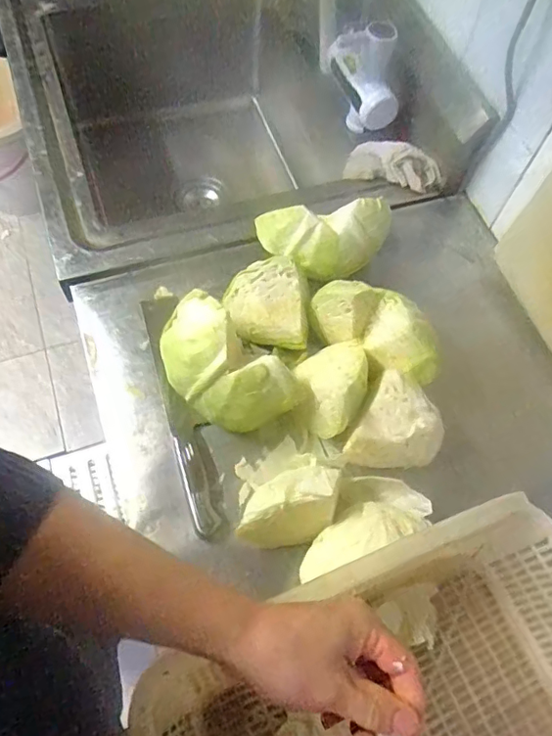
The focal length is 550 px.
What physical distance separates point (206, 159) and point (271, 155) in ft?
0.52

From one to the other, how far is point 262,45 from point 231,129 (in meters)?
0.19

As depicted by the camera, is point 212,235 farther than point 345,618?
Yes

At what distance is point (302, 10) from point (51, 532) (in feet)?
3.47

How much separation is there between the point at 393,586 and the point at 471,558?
9.7cm

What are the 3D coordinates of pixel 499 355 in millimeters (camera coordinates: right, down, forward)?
(291, -16, 710)

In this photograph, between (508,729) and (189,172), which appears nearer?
(508,729)

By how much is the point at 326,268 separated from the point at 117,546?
436mm

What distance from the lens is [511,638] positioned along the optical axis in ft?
1.79

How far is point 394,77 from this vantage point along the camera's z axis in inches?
32.10

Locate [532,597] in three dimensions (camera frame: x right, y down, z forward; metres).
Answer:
(0.249, 0.222, 0.529)

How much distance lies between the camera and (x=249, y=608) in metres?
0.33

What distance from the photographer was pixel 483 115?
2.393 feet

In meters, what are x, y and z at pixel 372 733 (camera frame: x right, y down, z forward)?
(0.058, 0.219, 0.327)

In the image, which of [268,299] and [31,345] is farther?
[31,345]

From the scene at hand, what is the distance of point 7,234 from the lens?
1.58 metres

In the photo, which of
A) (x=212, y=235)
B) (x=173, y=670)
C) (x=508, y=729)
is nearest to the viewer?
(x=173, y=670)

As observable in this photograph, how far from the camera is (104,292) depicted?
68.8cm

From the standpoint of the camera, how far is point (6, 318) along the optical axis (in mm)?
1504

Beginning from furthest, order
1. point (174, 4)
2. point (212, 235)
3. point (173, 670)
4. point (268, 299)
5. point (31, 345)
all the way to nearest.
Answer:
point (31, 345)
point (174, 4)
point (212, 235)
point (268, 299)
point (173, 670)

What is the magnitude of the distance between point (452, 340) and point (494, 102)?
311mm

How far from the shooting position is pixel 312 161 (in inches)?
50.59

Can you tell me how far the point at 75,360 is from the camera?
4.752 ft
